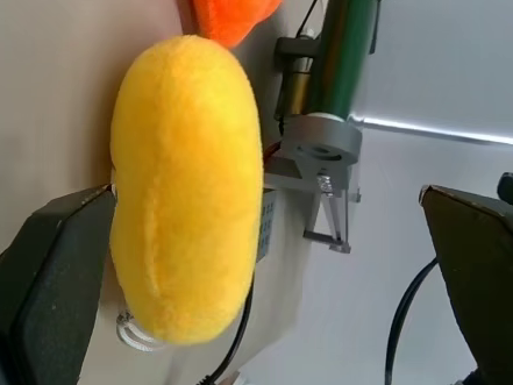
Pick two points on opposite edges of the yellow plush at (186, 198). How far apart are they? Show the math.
Actual size: about 9.4 cm
Edge pixels: (186, 36), (186, 343)
Size in pixels = 343 - 36 = 307 px
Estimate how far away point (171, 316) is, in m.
0.137
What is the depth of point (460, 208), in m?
0.089
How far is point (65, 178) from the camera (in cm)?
12.5
